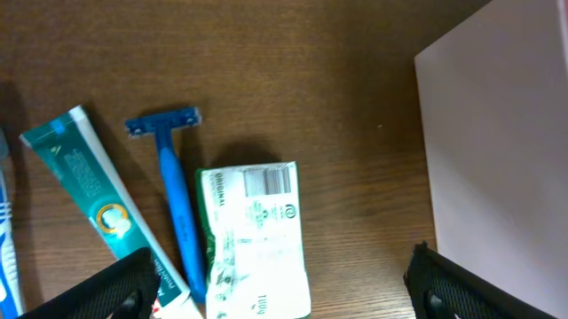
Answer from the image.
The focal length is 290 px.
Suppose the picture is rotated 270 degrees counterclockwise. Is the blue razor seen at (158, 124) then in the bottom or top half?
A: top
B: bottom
A
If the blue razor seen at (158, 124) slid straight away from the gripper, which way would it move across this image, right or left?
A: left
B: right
A
